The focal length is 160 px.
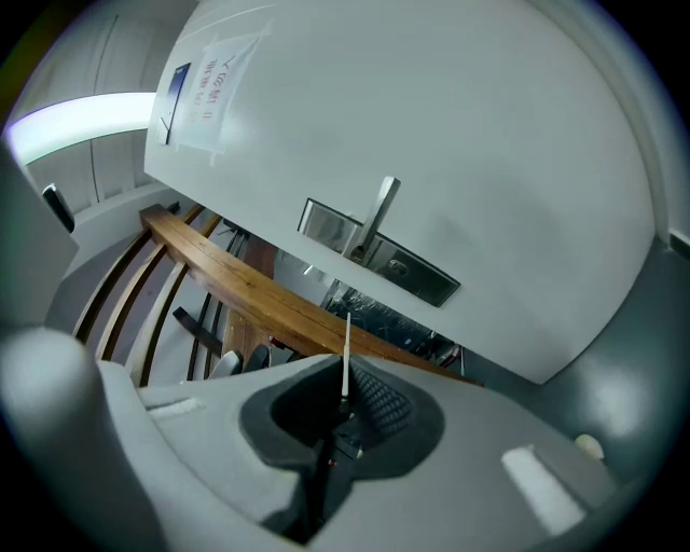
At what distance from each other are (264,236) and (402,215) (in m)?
0.289

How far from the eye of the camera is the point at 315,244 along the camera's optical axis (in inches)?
12.48

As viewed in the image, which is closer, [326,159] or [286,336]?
[326,159]

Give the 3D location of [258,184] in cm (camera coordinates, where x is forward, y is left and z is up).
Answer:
(28.6, 18.0, 18.2)

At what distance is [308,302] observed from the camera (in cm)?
64.1

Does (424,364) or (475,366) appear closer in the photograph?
(424,364)

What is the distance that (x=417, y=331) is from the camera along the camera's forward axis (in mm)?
999

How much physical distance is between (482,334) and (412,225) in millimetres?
321

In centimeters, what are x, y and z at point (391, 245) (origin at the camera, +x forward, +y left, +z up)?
(27.4, -7.9, 4.9)

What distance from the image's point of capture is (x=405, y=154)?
212 millimetres

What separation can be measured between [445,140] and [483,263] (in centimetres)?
22.3

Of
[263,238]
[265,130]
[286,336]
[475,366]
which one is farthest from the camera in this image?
[475,366]

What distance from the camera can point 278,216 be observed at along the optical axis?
30.8cm

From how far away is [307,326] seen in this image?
1.852ft

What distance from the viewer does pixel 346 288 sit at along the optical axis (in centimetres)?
102.7

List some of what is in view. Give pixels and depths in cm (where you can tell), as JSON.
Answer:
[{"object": "lock plate", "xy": [377, 256], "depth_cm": 28.9}, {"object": "key", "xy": [346, 350]}]

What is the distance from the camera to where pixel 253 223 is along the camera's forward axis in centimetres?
32.9

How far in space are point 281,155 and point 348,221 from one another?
179 mm
